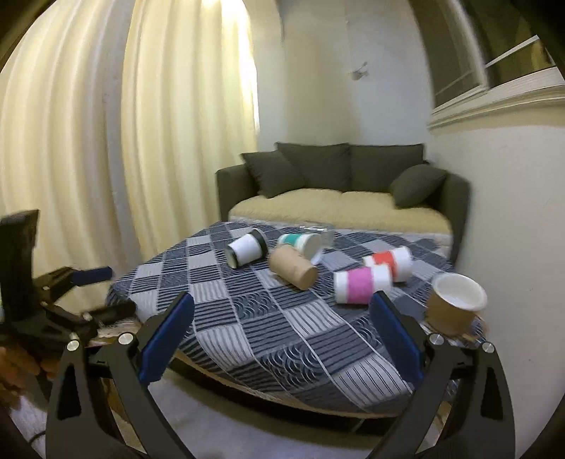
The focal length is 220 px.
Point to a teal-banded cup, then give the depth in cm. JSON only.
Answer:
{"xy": [302, 244], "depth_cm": 46.0}

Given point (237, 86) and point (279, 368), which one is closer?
point (279, 368)

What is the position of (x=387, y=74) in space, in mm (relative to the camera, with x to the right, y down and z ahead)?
(785, -1169, 1122)

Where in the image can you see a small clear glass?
(319, 231)

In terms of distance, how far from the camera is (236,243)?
1.619ft

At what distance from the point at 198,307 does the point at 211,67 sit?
158.7 centimetres

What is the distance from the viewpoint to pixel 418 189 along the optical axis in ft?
2.93

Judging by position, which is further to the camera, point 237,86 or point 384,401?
point 237,86

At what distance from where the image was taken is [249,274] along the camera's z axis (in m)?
0.47

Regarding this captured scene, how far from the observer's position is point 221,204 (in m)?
1.21

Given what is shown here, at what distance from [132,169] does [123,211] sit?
22.0cm

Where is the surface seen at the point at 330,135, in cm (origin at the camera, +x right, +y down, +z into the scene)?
(37.8, -74.3, 148.6)

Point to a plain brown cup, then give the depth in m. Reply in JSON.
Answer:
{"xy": [292, 272], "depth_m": 0.404}

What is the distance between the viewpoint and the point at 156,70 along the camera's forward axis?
2.569 feet

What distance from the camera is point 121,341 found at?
6.4 centimetres

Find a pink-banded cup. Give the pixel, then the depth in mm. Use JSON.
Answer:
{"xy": [361, 284], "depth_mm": 322}

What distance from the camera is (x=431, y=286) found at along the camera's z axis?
14.10 inches

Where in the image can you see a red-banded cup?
[390, 263]

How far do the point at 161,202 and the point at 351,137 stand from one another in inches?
52.69

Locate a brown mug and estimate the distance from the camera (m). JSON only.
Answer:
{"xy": [455, 304], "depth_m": 0.213}

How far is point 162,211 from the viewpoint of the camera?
41.73 inches

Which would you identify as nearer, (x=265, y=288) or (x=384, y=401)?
(x=384, y=401)

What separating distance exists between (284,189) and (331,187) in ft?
1.12
